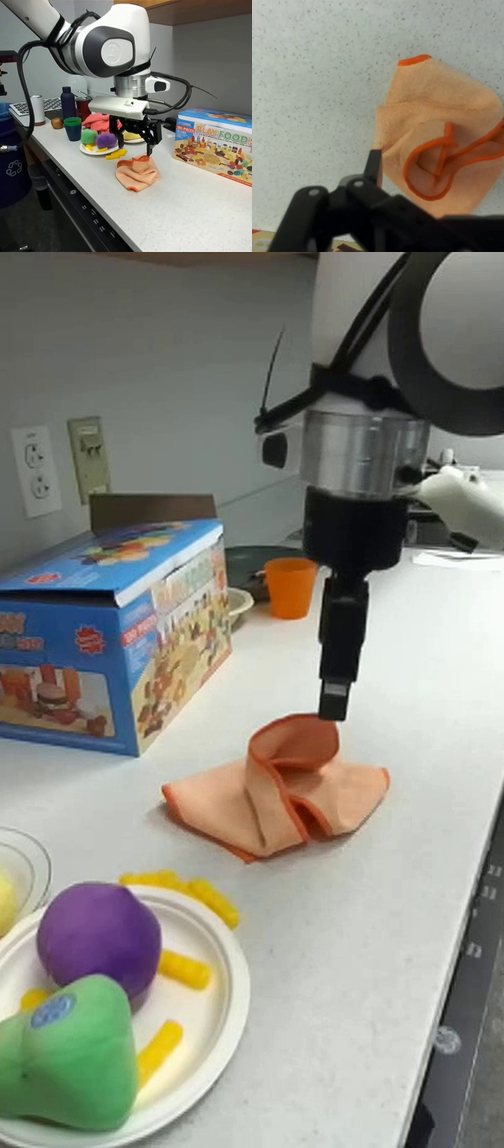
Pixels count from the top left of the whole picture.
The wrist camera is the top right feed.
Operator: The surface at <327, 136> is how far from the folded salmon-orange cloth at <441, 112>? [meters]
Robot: roughly 0.124 meters
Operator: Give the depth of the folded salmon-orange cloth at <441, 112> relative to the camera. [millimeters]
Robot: roughly 240 millimeters
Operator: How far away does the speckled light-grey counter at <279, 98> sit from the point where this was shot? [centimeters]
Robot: roughly 26.7 centimeters
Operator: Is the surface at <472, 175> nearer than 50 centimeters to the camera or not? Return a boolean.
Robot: true
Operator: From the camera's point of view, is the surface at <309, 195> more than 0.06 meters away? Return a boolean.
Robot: true
